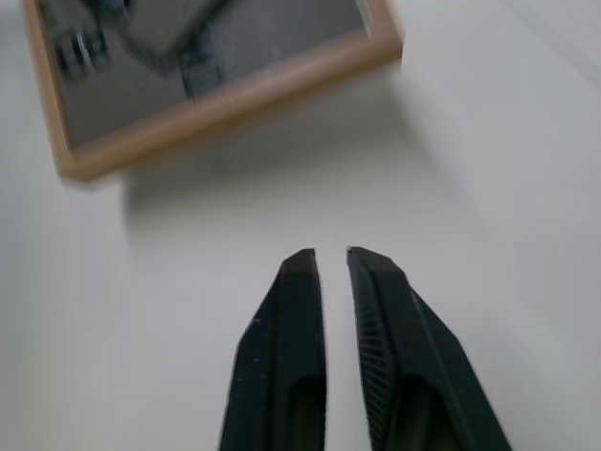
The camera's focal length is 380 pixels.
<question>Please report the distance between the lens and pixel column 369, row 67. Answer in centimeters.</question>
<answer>About 16.6 centimeters</answer>
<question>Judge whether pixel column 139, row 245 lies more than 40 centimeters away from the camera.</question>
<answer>No</answer>
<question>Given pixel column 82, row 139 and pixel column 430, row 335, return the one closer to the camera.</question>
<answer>Pixel column 430, row 335</answer>
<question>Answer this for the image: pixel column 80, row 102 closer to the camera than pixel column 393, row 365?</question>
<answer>No</answer>
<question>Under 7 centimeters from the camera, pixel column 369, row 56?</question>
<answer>No</answer>
